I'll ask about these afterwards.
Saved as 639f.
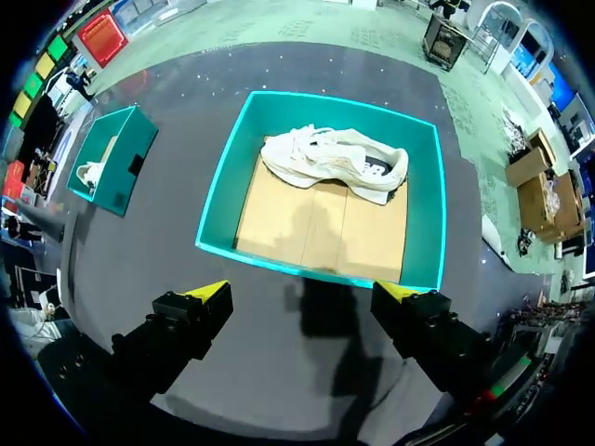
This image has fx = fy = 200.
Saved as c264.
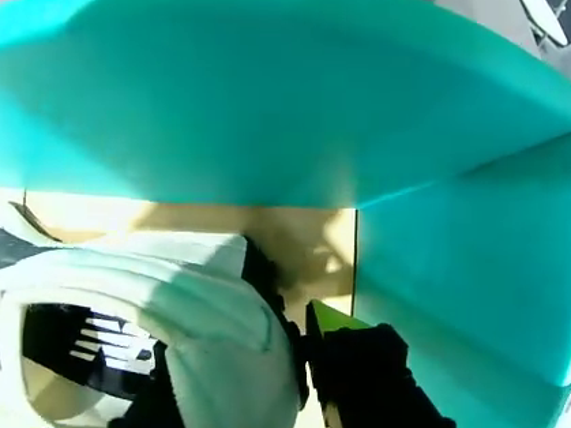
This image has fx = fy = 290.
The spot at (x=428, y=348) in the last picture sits 8.9 centimeters from the camera.
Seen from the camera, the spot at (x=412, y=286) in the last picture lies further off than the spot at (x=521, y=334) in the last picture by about 5.5 centimeters.
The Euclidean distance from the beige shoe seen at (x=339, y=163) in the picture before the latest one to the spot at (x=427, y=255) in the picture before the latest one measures 21.5 centimeters.
